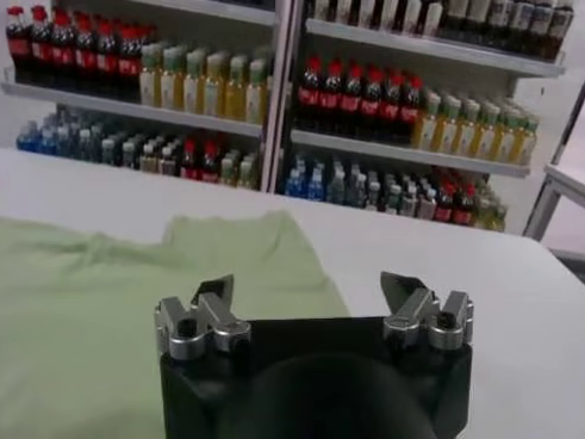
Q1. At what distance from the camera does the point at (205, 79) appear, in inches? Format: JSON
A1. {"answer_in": 54.0}

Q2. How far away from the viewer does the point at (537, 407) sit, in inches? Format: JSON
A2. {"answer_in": 12.2}

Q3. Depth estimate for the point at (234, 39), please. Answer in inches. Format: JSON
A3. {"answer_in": 63.0}

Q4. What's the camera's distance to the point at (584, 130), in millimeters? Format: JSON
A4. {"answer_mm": 1848}

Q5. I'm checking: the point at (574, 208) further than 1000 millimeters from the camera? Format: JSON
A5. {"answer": true}

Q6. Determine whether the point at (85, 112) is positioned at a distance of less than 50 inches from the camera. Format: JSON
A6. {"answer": false}

